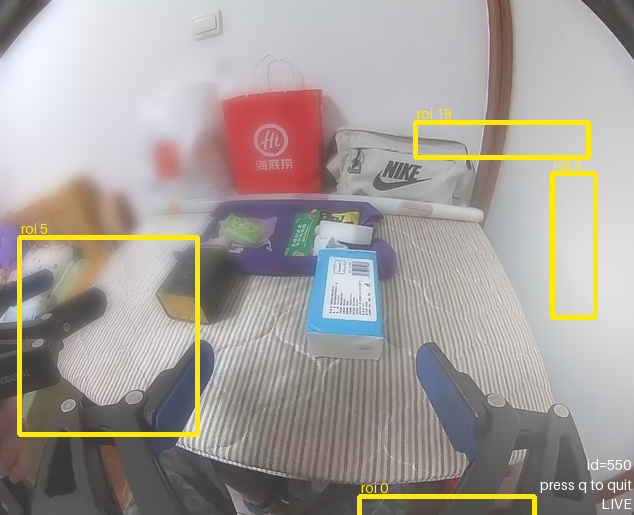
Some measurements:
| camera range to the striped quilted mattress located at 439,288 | 41.7 cm |
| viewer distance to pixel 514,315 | 35.7 cm |
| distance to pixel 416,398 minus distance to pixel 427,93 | -30.6 cm |
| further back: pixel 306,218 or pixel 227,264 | pixel 306,218 |
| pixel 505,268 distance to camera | 60.5 cm |
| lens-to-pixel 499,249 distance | 64.0 cm |
